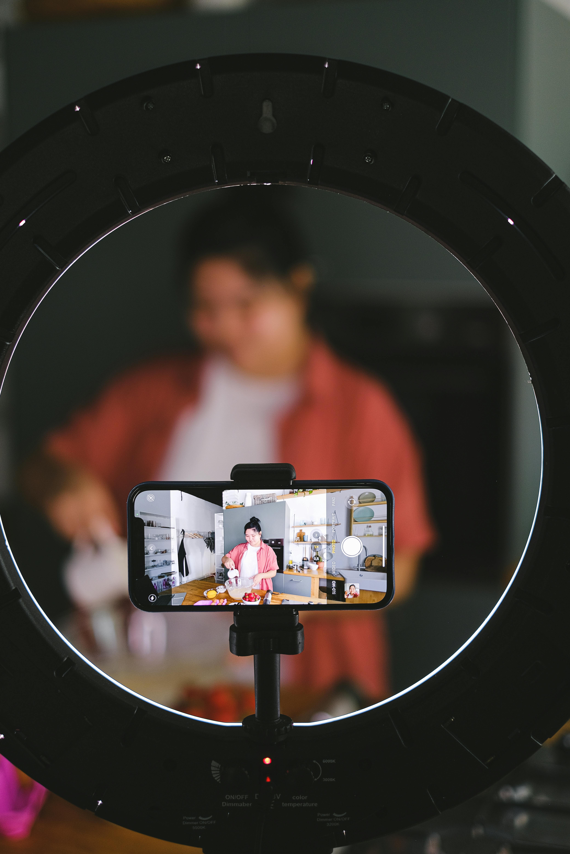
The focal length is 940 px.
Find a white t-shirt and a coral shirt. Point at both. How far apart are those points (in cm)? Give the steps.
White t-shirt: at (226, 424), depth ≈ 134.6 cm
Coral shirt: at (314, 450), depth ≈ 130.4 cm
Offset in the image plane ≈ 13.0 cm
Depth offset = 134.6 - 130.4 = 4.2 cm
Distance = √(offset in the image plane² + depth offset²) = √(13.0² + 4.2²) = 13.7 cm
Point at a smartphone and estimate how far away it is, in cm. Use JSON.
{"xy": [261, 546], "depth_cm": 57.2}
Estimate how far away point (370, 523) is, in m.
0.57
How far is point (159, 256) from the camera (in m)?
1.34
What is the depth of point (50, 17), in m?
1.22
